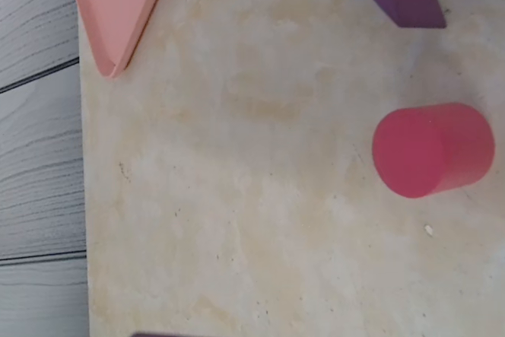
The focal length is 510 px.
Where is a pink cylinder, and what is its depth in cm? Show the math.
Position in the image: (434, 141)
Endpoints: (374, 157), (494, 143)
Size in pixels = sqrt((494 - 374)^2 + (157 - 143)^2) = 121 px
Real size ≈ 4.2 cm
Depth = focal length * real size / size in pixels = 510 * 4.2 / 121 = 17.7 cm
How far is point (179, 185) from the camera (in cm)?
39.8
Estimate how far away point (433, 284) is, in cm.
21.1
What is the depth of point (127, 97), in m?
0.471
